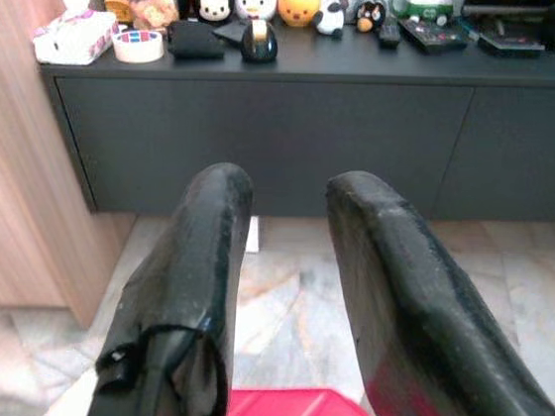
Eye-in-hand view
What distance separates the point at (208,4) from the camera?
Approximately 89.2 cm
What's the camera depth reading for the point at (245,194)?
Approximately 9.1 cm
The point at (116,245): more than 300 cm from the lens or not?
No
Identify whichever of the point at (272,413) and the point at (445,26) lies farther from the camera.
The point at (445,26)
